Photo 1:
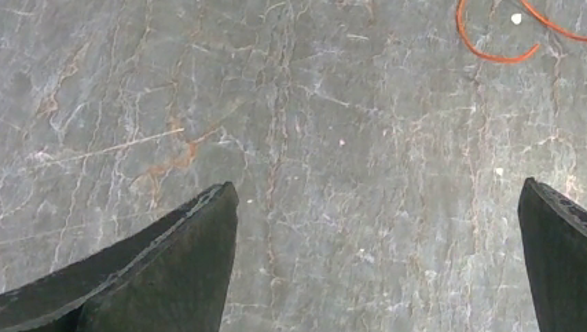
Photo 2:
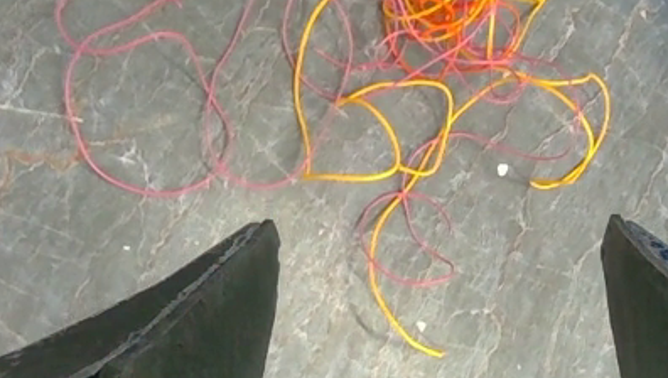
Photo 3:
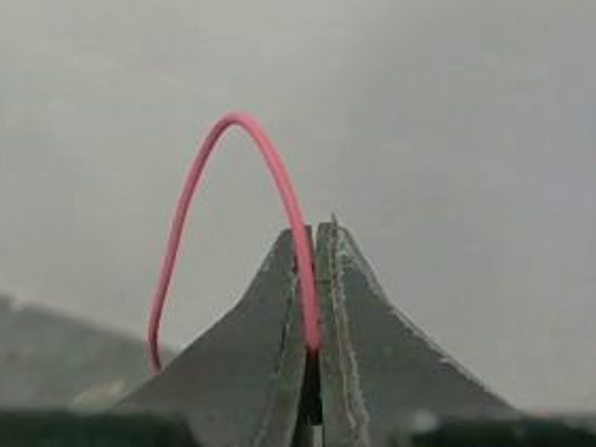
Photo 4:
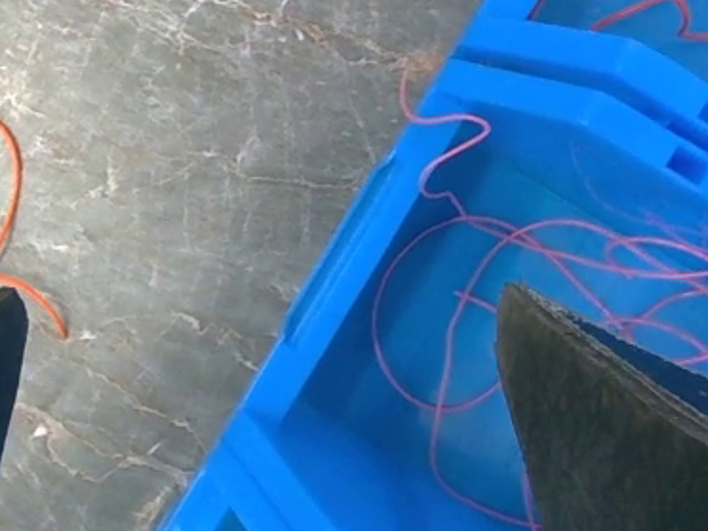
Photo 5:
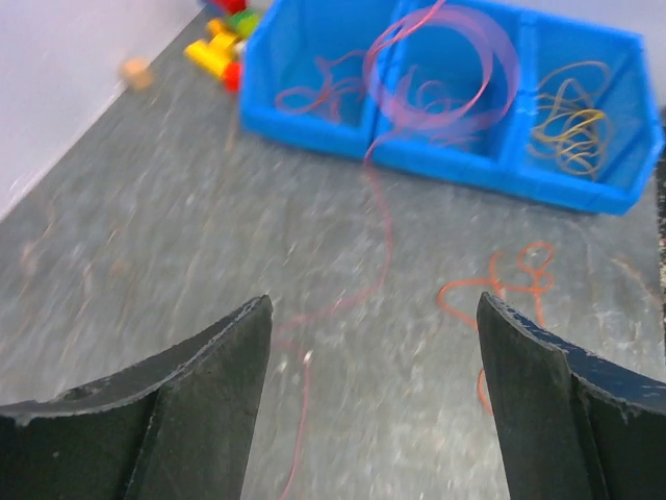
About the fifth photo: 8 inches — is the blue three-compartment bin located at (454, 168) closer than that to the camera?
Nope.
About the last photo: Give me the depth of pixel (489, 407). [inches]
About 16.0 inches.
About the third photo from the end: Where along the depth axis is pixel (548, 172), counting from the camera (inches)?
About 19.4 inches.
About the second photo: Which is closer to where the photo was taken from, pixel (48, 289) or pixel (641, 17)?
Pixel (48, 289).
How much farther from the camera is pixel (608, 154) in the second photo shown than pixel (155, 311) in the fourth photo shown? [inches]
3.8 inches.
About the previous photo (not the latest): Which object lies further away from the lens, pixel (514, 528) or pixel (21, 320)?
Pixel (514, 528).
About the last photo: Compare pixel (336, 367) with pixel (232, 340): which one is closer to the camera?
Pixel (232, 340).
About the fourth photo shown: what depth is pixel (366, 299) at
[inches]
About 13.3 inches.
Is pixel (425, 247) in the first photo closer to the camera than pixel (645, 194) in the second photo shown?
Yep.
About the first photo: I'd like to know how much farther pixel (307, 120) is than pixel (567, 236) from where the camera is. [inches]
About 9.8 inches.
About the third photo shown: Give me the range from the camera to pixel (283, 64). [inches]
About 19.7 inches.
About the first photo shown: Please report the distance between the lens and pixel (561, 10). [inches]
About 13.9 inches.
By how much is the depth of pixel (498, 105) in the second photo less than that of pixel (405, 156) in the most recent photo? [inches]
4.2 inches.
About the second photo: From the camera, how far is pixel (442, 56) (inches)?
About 15.4 inches.
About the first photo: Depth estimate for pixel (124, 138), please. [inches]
About 14.2 inches.
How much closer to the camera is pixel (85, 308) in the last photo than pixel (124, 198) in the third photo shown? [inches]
6.2 inches.
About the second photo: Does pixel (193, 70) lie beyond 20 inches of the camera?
Nope.
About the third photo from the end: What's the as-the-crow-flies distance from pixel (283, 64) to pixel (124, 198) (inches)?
About 6.6 inches.
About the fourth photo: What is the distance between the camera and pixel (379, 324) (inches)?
About 13.4 inches.
